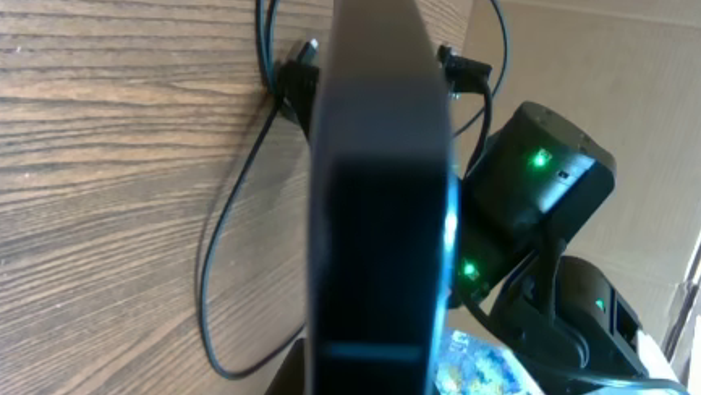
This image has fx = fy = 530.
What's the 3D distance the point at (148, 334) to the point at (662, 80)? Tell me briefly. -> Approximately 81.0 centimeters.
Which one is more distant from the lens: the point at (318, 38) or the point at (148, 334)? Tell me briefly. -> The point at (318, 38), by depth.
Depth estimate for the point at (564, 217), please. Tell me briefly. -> Around 31.0 centimeters.
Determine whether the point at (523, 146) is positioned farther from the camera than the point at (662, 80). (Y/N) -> N
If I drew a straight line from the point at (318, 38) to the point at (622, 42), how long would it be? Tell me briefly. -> Best guess: 60.0 centimeters.
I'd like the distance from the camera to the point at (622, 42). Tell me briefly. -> About 82.1 centimeters from the camera.
